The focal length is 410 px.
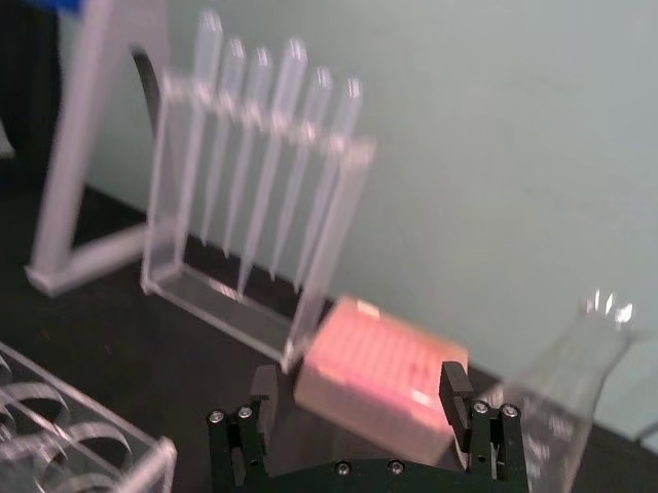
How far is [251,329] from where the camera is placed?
0.359 metres

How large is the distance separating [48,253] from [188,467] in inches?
8.04

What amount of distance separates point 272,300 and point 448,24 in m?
0.454

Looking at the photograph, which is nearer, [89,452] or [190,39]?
[89,452]

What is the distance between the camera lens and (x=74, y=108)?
29.2 cm

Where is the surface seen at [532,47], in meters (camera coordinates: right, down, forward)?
(0.272, -0.267, 0.536)

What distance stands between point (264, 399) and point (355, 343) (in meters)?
0.167

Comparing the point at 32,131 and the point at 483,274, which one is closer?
the point at 483,274

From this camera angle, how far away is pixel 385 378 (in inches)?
11.08

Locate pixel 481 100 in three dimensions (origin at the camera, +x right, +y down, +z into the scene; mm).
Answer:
(221, -212, 580)

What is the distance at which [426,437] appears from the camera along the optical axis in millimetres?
280

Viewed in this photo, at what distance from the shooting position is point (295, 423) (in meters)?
0.294

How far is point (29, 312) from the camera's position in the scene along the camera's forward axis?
310 millimetres

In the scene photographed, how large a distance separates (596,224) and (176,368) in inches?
23.26

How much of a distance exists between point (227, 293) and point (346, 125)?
0.201m

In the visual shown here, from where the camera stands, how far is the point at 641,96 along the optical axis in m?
0.513

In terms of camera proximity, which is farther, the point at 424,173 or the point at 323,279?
the point at 424,173

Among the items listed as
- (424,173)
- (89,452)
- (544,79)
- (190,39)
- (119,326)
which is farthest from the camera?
(190,39)

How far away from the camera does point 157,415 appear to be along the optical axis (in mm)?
270

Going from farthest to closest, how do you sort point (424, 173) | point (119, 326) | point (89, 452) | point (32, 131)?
1. point (32, 131)
2. point (424, 173)
3. point (119, 326)
4. point (89, 452)

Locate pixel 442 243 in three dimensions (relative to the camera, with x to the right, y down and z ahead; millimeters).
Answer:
(192, -5, 681)

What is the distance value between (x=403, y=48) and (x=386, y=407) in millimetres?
515

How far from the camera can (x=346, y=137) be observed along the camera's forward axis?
277mm
